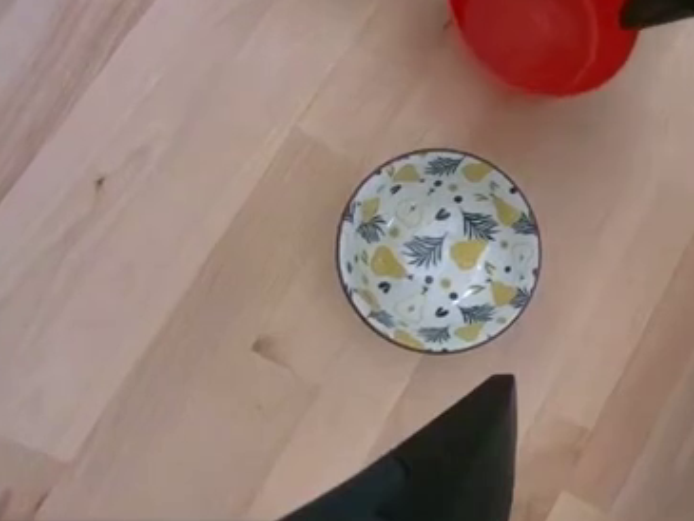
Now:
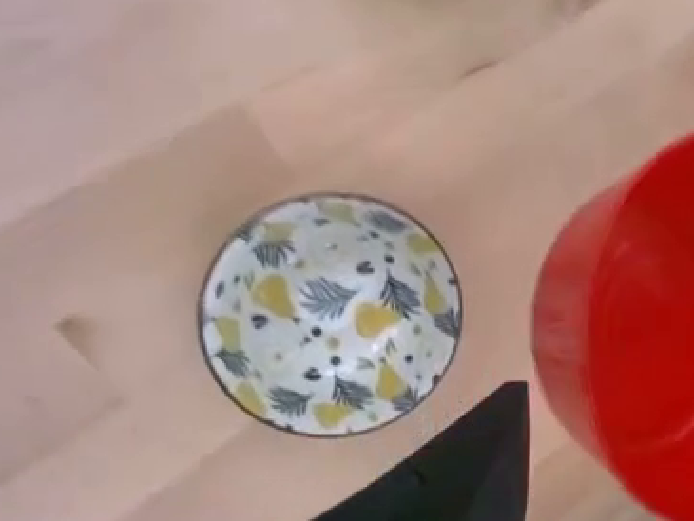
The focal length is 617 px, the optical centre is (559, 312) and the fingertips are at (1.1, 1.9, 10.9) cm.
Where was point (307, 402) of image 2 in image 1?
[447, 330]
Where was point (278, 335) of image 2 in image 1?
[403, 292]
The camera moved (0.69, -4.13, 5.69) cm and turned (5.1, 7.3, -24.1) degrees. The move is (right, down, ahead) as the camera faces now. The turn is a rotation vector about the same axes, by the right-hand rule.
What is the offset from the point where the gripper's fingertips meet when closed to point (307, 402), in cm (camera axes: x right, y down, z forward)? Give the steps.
In image 1: (447, 330)
Lens distortion: small
Corrected for the turn = (447, 330) rotated by (-5.1, -7.3, 24.1) degrees = (356, 319)
Disparity in y = 319 - 402 = -83 px
Pixels from centre = 319 - 312 = 7 px
Depth = (focal length * move down - pixels from centre * move ahead) / disparity = (617 * (-4.13) - 7 * 5.69) / (-83) = (-2548.21 - 39.83) / (-83) = -2588.04 / (-83) = 31.2 cm
Right of the camera = (x - centre x) * depth / focal length = (307 - 559) * 31.2 / 617 = -12.7 cm
Down from the camera = (y - centre y) * depth / focal length = (402 - 312) * 31.2 / 617 = 4.6 cm
From the fingertips = (right, down, depth) - fingertips = (-12.7, 4.6, 31.2) - (1.1, 1.9, 10.9) = (-13.8, 2.7, 20.3) cm
Between the fingers? no
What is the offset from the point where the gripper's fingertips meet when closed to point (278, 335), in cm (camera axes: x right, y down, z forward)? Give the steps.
In image 1: (403, 292)
Lens distortion: small
Corrected for the turn = (403, 292) rotated by (-5.1, -7.3, 24.1) degrees = (331, 265)
Disparity in y = 265 - 335 = -70 px
Pixels from centre = 265 - 312 = -47 px
Depth = (focal length * move down - pixels from centre * move ahead) / disparity = (617 * (-4.13) - (-47) * 5.69) / (-70) = (-2548.21 - (-267.43)) / (-70) = -2280.78 / (-70) = 32.6 cm
Right of the camera = (x - centre x) * depth / focal length = (278 - 559) * 32.6 / 617 = -14.8 cm
Down from the camera = (y - centre y) * depth / focal length = (335 - 312) * 32.6 / 617 = 1.2 cm
From the fingertips = (right, down, depth) - fingertips = (-14.8, 1.2, 32.6) - (1.1, 1.9, 10.9) = (-15.9, -0.7, 21.7) cm
Between the fingers? no
